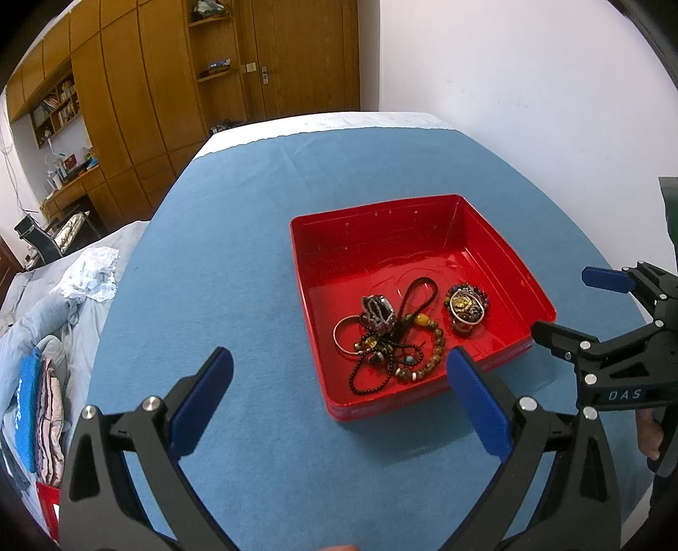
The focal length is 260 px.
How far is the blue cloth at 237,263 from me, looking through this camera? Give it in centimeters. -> Around 35.7 centimetres
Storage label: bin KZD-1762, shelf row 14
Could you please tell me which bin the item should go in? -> Bin KZD-1762
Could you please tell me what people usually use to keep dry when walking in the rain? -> An umbrella or a raincoat
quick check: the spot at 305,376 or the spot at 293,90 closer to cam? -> The spot at 305,376
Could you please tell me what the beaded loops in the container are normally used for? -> They are normally worn as jewellery.
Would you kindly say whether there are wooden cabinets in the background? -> Yes, there are.
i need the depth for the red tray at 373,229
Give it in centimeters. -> Around 35.0 centimetres
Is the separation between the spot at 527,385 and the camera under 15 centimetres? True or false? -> False
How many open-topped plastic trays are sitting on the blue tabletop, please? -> There is one tray on the tabletop.
